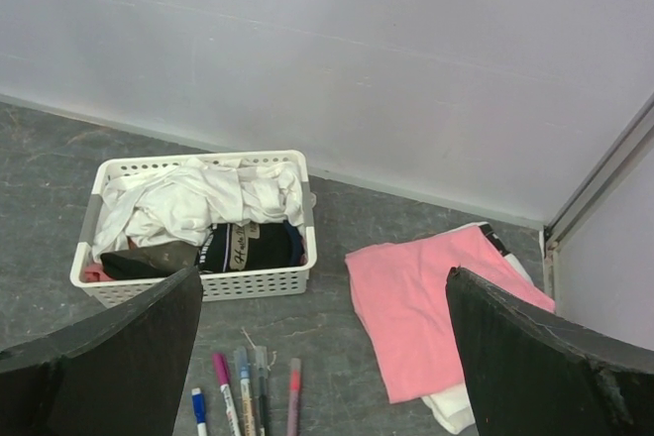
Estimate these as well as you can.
The pen at (218, 358) is located 432 millimeters from the end effector's fingertips.
The blue cap at (198, 399) is located 422 millimeters from the end effector's fingertips.
